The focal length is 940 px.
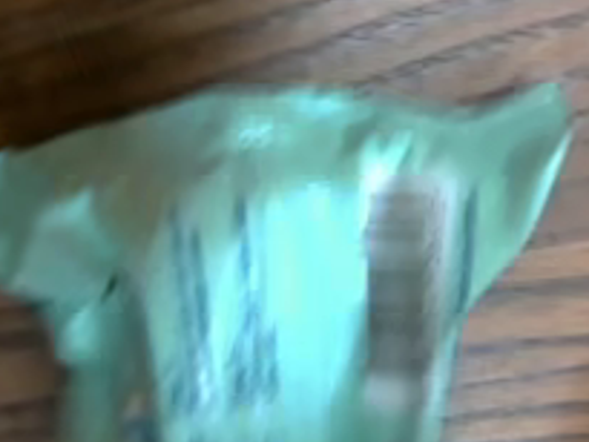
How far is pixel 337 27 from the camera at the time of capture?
12.8cm

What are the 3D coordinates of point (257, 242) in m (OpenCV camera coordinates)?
(-0.005, 0.003, 0.109)

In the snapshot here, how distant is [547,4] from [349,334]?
54 millimetres

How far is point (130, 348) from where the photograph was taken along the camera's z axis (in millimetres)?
116

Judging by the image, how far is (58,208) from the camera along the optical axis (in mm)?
111

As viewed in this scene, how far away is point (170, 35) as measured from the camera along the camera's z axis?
12.7 cm

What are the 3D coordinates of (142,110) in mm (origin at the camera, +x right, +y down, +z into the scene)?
(-22, -15, 130)

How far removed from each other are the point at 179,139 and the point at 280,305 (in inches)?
0.94

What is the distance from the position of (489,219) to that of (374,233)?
14 millimetres

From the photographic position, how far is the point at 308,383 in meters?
0.11

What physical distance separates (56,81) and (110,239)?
30mm

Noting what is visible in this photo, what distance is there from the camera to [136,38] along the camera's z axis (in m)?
0.13

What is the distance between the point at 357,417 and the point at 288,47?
5.1 centimetres

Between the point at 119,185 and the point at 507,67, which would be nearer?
the point at 119,185

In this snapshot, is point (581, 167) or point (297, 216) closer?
point (297, 216)

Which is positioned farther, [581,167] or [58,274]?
[581,167]

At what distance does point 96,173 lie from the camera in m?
0.11

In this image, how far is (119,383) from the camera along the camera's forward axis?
12.1 centimetres

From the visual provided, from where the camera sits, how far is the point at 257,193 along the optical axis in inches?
4.29

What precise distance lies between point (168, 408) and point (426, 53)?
60 mm

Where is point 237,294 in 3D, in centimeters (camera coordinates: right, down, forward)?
(-0.7, 0.9, 11.0)
